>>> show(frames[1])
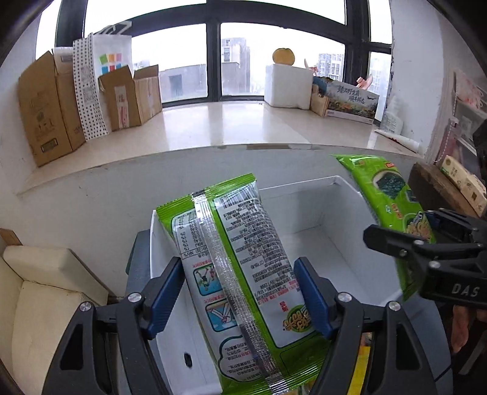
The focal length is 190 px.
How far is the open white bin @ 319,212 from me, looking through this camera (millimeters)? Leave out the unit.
318
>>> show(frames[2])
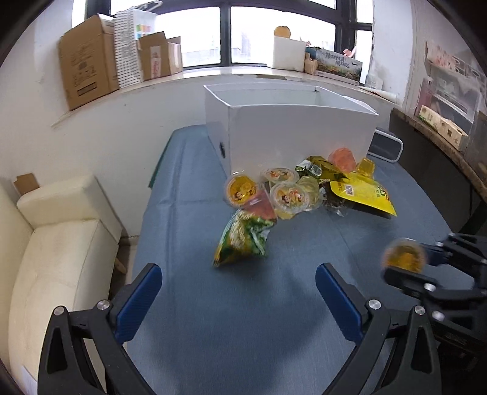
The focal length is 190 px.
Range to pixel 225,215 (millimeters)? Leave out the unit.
231
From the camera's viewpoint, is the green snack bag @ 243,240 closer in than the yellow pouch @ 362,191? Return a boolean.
true
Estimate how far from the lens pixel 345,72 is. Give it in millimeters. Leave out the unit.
643
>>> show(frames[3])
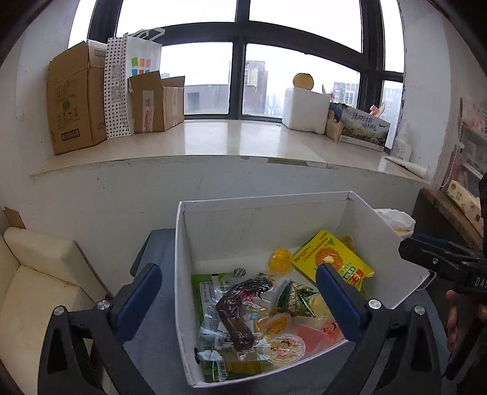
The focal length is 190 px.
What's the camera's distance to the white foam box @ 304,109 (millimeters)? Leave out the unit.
633
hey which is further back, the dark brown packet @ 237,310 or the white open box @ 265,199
white open box
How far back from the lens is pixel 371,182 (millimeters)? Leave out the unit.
408
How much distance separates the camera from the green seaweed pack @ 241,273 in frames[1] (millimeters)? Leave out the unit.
100
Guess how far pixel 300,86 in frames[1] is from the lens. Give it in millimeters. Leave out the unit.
571
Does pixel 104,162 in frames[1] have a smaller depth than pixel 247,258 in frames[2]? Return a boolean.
false
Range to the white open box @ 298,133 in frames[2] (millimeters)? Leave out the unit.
231
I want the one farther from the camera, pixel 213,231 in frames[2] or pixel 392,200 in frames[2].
pixel 392,200 in frames[2]
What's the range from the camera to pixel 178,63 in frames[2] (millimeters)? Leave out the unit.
640
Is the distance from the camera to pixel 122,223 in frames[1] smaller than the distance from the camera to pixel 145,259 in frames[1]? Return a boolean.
false
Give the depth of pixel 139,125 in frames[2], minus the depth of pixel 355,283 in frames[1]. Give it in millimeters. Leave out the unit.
220
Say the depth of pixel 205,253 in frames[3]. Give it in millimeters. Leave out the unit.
288
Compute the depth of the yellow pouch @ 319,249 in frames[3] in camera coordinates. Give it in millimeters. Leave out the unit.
282
